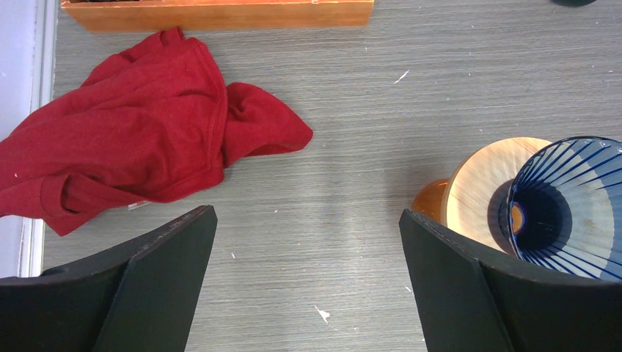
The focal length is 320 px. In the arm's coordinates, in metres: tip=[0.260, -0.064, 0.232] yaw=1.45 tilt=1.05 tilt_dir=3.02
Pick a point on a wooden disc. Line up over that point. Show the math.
Wooden disc: at (485, 174)
Going straight down, the gripper lands at: (307, 226)
Offset right in the image ≈ 0.129 m
Offset up in the image ≈ 0.034 m
Image right, in the arm's axes = (cos(yaw), sin(yaw)) = (cos(1.45), sin(1.45)) = (0.121, 0.993)
Image up, in the arm's axes = (-sin(yaw), cos(yaw)) = (-0.993, 0.121)
Move = offset right * image right + offset up * image up = 0.129 * (0.121, 0.993) + 0.034 * (-0.993, 0.121) = (-0.018, 0.132) m
Goal = tip + move = (0.260, -0.064) + (-0.018, 0.132) = (0.242, 0.068) m
Length of the move = sqrt((-0.018)^2 + 0.132^2) = 0.133 m
Lined up to begin with (within 0.02 m)? 0.133 >= 0.02, so no
